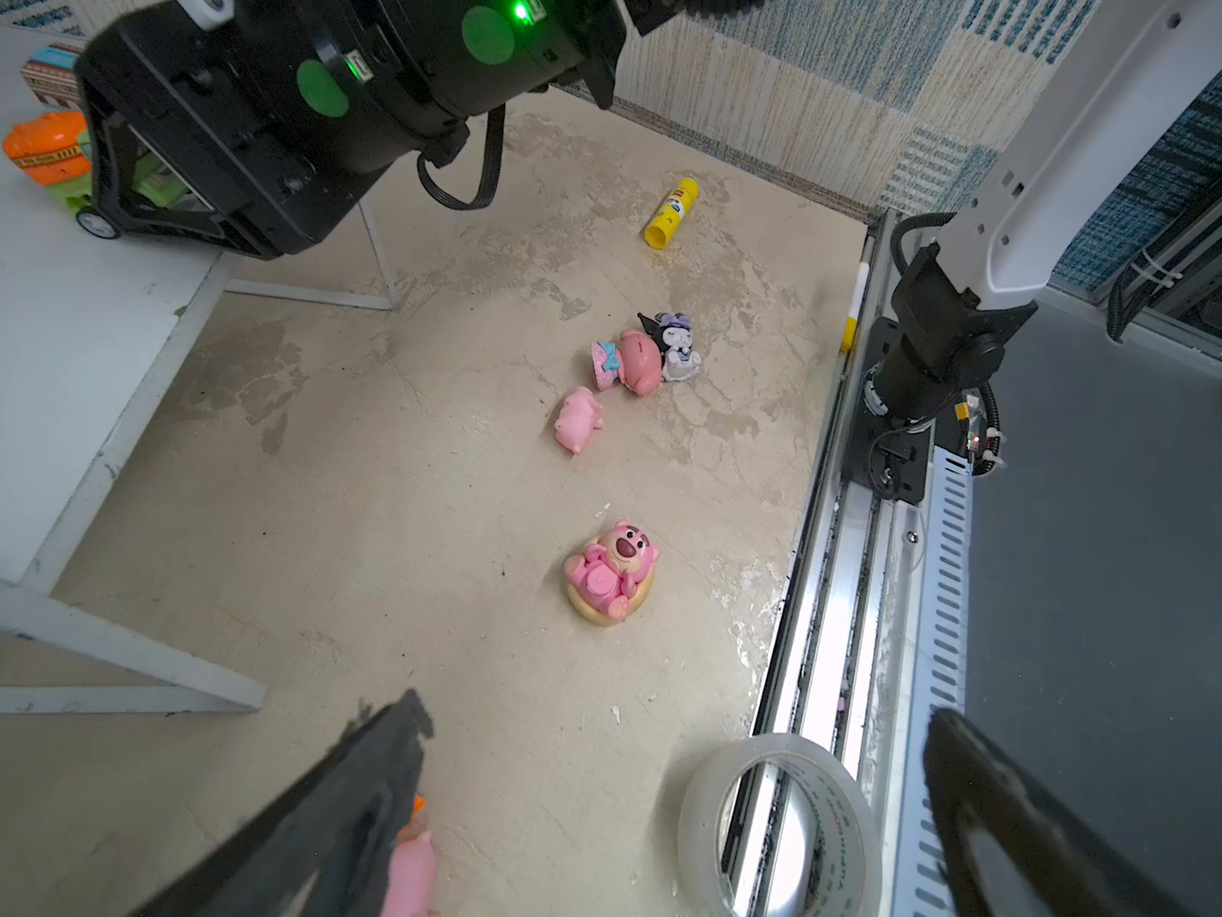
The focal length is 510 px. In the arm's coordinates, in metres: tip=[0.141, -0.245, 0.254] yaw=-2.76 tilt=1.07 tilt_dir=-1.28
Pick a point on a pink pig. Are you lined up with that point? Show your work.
Pink pig: pixel (578, 418)
Going straight down, the gripper lands at: (601, 791)
Offset right in the picture ≈ -0.033 m
Offset up in the picture ≈ 0.219 m
Picture right, in the arm's axes = (cos(yaw), sin(yaw)) = (cos(-2.76), sin(-2.76)) = (-0.928, -0.372)
Picture up, in the arm's axes = (-sin(yaw), cos(yaw)) = (0.372, -0.928)
Move = offset right × picture right + offset up × picture up = -0.033 × (-0.928, -0.372) + 0.219 × (0.372, -0.928) = (0.112, -0.191) m
Target = tip + move = (0.141, -0.245) + (0.112, -0.191) = (0.253, -0.436) m
Length of the move = √(0.112² + (-0.191)²) = 0.221 m
Lined up (within 0.02 m)? 0.221 ≥ 0.02, so no
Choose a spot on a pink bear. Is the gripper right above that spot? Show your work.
Pink bear: pixel (612, 567)
Going straight down, the gripper lands at: (601, 791)
Offset right in the picture ≈ -0.002 m
Offset up in the picture ≈ 0.112 m
Picture right, in the arm's axes = (cos(yaw), sin(yaw)) = (cos(-2.76), sin(-2.76)) = (-0.928, -0.372)
Picture up, in the arm's axes = (-sin(yaw), cos(yaw)) = (0.372, -0.928)
Move = offset right × picture right + offset up × picture up = -0.002 × (-0.928, -0.372) + 0.112 × (0.372, -0.928) = (0.044, -0.103) m
Target = tip + move = (0.141, -0.245) + (0.044, -0.103) = (0.185, -0.348) m
Length of the move = √(0.044² + (-0.103)²) = 0.112 m
Lined up (within 0.02 m)? 0.112 ≥ 0.02, so no
